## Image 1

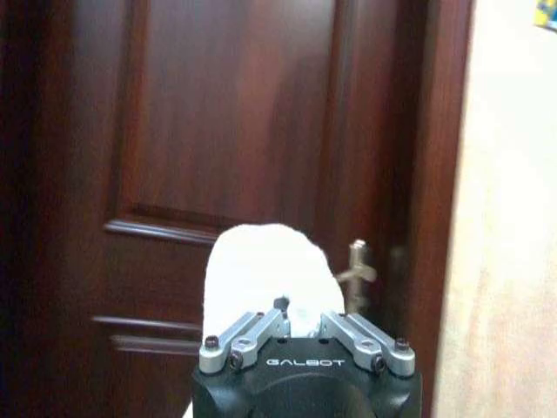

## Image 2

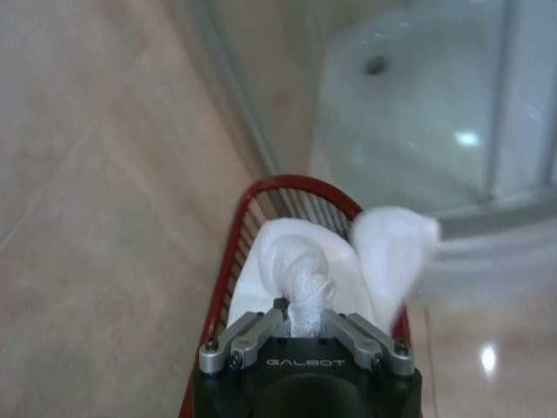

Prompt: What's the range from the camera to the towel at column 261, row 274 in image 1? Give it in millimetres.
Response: It's about 222 millimetres away.

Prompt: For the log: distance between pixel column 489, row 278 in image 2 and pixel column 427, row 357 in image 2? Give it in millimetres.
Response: The distance is about 171 millimetres.

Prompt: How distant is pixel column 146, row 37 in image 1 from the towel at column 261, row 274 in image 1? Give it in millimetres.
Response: I'd say 422 millimetres.

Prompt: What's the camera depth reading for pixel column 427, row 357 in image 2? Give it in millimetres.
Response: Roughly 596 millimetres.

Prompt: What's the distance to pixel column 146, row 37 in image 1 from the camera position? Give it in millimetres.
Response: 478 millimetres, roughly.

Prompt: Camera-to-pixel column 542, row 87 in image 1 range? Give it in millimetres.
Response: Somewhere near 555 millimetres.

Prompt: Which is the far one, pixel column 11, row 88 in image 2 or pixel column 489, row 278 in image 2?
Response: Farther: pixel column 489, row 278 in image 2

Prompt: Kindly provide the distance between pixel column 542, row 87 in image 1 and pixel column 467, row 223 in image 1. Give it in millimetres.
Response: The distance is about 257 millimetres.

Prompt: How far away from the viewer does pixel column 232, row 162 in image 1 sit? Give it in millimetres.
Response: The camera is 515 millimetres from pixel column 232, row 162 in image 1.

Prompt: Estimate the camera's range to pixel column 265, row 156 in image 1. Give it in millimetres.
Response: Estimated at 526 millimetres.

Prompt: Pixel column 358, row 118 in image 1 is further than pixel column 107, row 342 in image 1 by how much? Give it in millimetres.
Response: About 92 millimetres.

